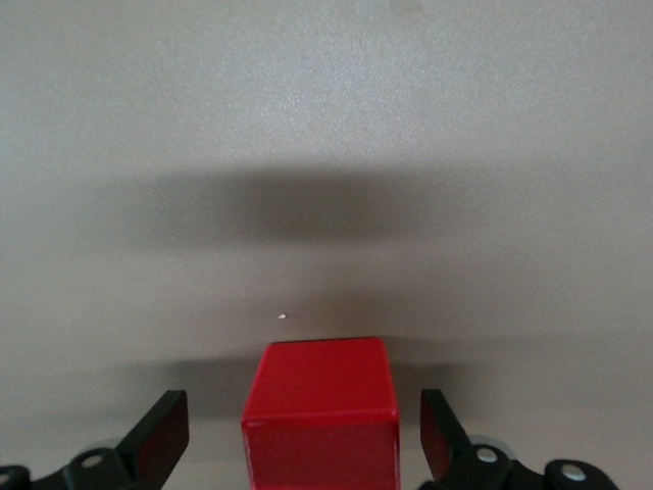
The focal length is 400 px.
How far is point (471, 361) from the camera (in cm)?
16.4
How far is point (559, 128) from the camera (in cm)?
13.7
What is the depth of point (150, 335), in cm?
16.1
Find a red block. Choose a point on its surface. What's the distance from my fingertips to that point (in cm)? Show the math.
Where the fingertips would meet: at (304, 399), depth ~ 16.4 cm
Red block: at (320, 421), depth ~ 12.4 cm
Ahead = object depth - fingertip depth = 12.4 - 16.4 = -4.0 cm
Right of the fingertips ~ 0.8 cm
Down from the fingertips ~ -0.8 cm
Distance = sqrt(ahead**2 + right**2 + down**2) = sqrt((-4.0)**2 + 0.8**2 + (-0.8)**2) = 4.2 cm
